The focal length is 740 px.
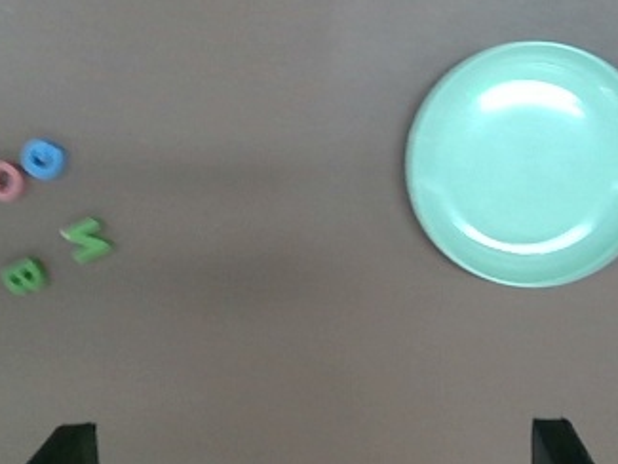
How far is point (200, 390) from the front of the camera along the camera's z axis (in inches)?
26.00

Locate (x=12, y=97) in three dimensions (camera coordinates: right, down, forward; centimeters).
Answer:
(-24.8, -11.3, 62.6)

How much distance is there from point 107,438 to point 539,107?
46.9 centimetres

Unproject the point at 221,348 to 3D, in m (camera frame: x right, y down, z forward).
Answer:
(-0.074, 0.099, 0.652)

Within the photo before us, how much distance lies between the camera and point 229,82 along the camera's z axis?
23.90 inches

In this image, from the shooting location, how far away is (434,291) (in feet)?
2.050

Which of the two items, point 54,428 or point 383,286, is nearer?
point 383,286

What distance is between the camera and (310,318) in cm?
63.9

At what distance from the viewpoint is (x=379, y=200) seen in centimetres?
61.5

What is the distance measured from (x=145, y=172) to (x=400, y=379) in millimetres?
279

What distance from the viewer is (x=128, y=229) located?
639 mm

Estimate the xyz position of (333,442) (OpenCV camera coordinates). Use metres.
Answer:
(0.022, 0.182, 0.658)

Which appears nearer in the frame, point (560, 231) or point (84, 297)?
point (560, 231)

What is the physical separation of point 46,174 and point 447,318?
35.9 centimetres

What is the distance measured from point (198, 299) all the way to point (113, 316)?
76mm

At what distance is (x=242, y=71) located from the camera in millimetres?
604

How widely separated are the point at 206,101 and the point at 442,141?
0.648ft

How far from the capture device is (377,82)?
596 millimetres

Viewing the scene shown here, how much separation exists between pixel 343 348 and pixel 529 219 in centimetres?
19.2

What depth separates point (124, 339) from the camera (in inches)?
25.92

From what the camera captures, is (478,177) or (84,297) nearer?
(478,177)
